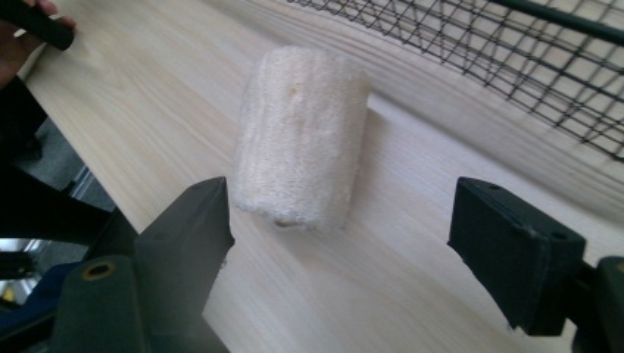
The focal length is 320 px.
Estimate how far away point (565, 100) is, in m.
0.16
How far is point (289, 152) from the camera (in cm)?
14.0
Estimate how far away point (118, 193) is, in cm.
25.1
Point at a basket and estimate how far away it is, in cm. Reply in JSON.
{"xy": [515, 59], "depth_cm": 16.8}
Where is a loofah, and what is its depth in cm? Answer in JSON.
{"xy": [303, 137], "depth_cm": 14.1}
